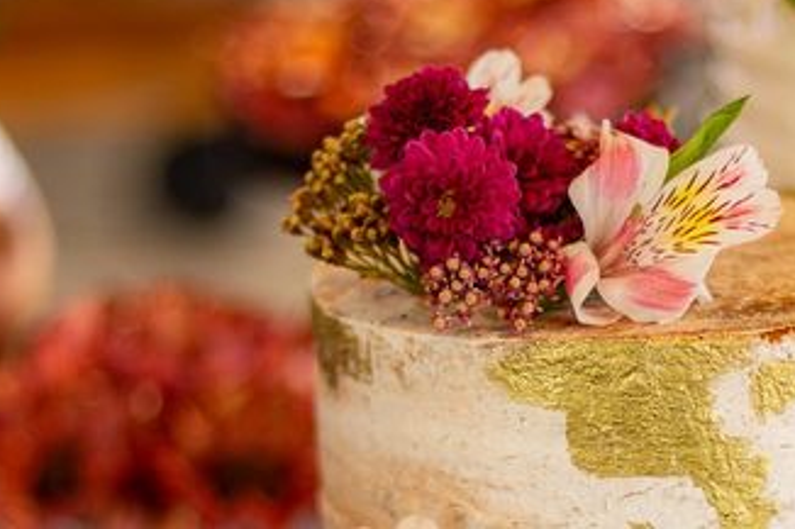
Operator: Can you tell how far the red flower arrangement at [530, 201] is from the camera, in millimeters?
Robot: 985
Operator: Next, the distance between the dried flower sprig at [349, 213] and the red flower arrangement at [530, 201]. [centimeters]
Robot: 5.1
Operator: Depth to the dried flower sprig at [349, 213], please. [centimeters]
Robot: 100.4
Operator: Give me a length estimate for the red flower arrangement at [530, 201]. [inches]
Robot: 4.7
